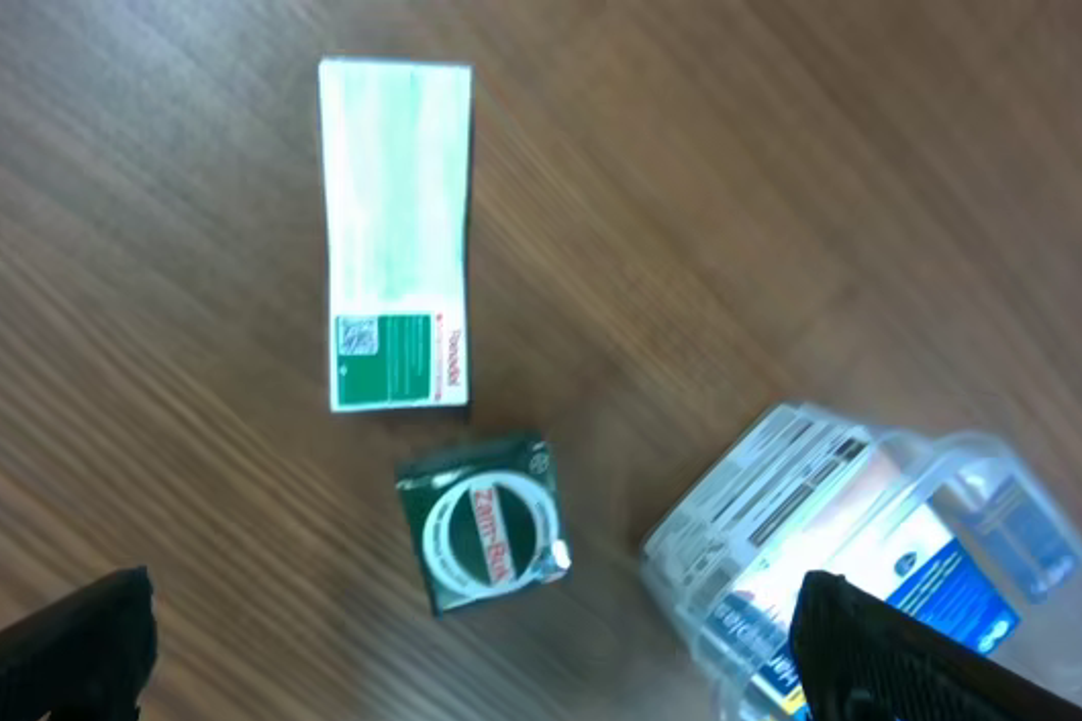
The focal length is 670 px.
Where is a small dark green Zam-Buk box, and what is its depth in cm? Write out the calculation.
Pixel: (478, 491)
Edges: (467, 447), (509, 592)
Span in the image = sqrt((509 - 467)**2 + (592 - 447)**2) = 151 px
True span ~ 6.3 cm
Distance = focal length * true span / span in the image = 670 * 6.3 / 151 = 28.0 cm
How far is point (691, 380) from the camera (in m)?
0.298
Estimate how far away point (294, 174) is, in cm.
24.8
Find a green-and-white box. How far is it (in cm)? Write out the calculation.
Pixel: (397, 105)
Edges: (395, 62), (395, 407)
Span in the image = 407 - 62 = 345 px
True span ~ 11.9 cm
Distance = focal length * true span / span in the image = 670 * 11.9 / 345 = 23.1 cm
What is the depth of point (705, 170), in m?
0.279
